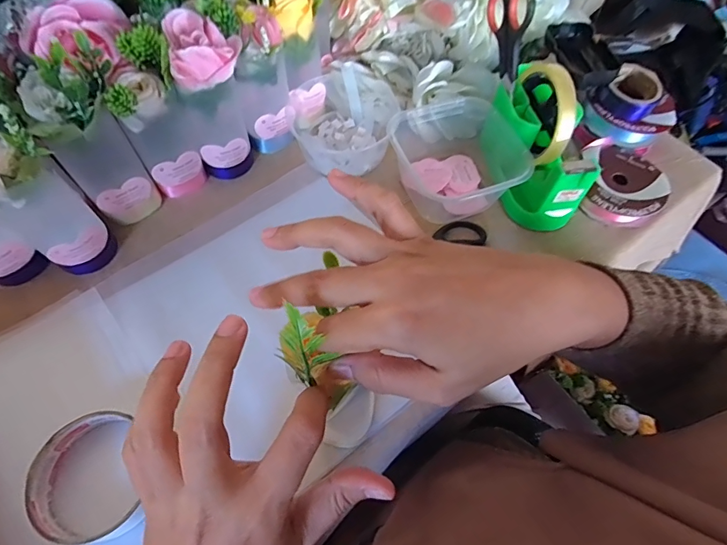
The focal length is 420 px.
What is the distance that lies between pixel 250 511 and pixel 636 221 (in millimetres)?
438

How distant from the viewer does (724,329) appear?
0.284 m

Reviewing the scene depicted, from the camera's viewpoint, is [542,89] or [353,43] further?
[353,43]

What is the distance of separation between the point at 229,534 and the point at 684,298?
0.298 meters

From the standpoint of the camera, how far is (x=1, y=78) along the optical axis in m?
0.309

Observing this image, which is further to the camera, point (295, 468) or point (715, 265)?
point (715, 265)

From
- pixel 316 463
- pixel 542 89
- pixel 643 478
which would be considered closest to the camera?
pixel 643 478

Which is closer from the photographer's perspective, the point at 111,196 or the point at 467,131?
the point at 111,196

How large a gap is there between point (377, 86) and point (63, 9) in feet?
0.922

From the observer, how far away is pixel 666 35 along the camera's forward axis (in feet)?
2.387

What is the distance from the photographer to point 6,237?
34.0cm

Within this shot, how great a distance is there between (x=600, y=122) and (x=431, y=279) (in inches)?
15.73

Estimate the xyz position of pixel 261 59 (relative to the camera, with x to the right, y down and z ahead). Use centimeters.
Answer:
(-8.9, -18.6, 36.9)

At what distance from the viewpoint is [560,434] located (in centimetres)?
30.7

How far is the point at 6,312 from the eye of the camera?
1.203ft

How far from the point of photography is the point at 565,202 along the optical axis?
396mm

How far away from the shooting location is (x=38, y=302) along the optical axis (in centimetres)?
36.9

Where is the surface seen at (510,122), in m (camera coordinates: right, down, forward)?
(0.140, -0.143, 0.401)

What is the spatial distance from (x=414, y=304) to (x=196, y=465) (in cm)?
11.0

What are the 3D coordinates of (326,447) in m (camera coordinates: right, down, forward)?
(-0.027, 0.130, 0.313)

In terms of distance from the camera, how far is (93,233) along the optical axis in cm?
36.1

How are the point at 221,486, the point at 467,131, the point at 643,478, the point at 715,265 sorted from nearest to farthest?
the point at 221,486 → the point at 643,478 → the point at 467,131 → the point at 715,265

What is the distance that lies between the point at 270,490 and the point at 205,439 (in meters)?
0.038
